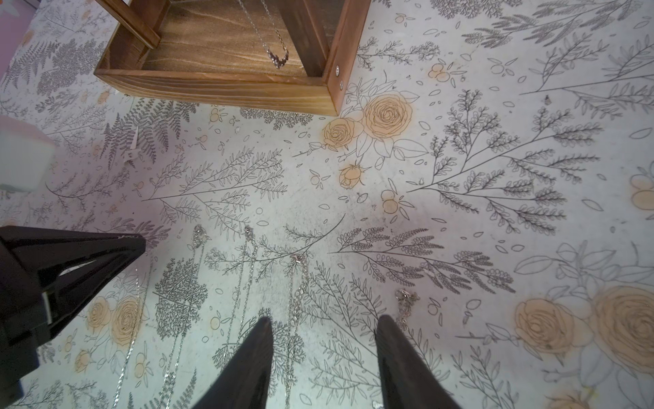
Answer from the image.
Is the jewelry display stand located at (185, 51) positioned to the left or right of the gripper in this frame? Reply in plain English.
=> left
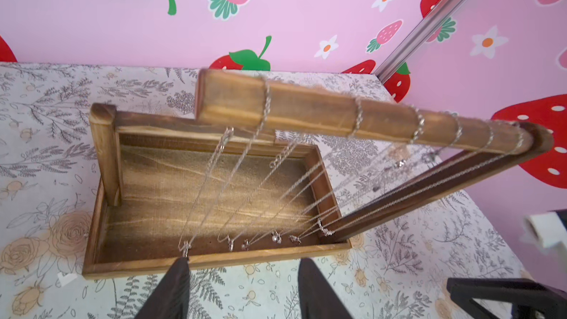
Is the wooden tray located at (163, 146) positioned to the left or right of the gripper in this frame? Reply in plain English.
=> left
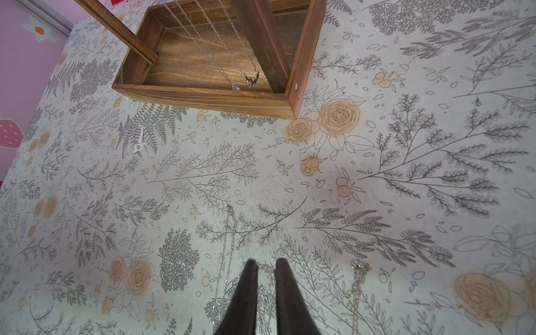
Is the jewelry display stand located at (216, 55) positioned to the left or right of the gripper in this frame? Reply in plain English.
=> left
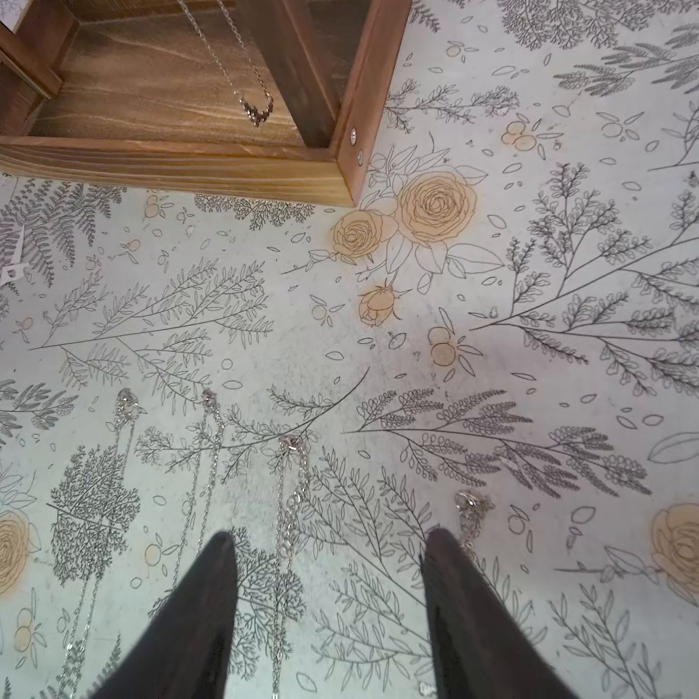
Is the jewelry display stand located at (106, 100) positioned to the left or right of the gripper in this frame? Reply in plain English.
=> left
